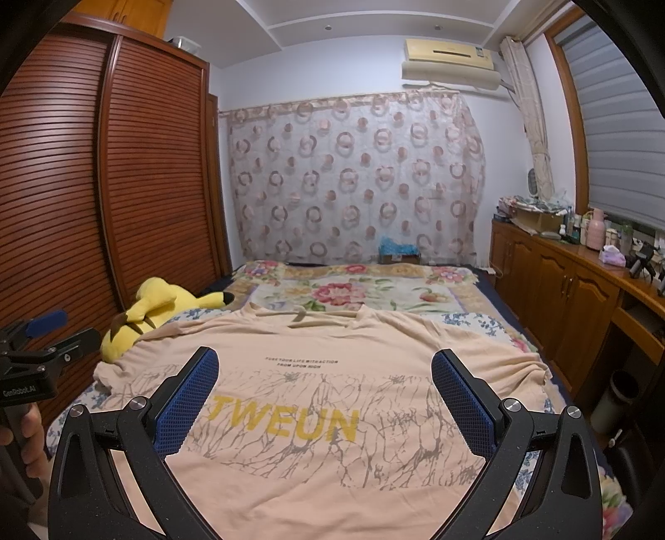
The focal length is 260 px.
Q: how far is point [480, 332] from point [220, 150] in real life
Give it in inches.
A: Estimated: 98.2 in.
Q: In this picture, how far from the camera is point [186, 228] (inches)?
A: Maybe 45.5 in.
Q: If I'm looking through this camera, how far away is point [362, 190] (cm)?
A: Close to 204.8 cm.
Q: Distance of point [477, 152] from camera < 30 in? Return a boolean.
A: false
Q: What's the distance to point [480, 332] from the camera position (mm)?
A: Close to 371 mm.
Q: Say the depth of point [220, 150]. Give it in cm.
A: It's about 209.5 cm away.
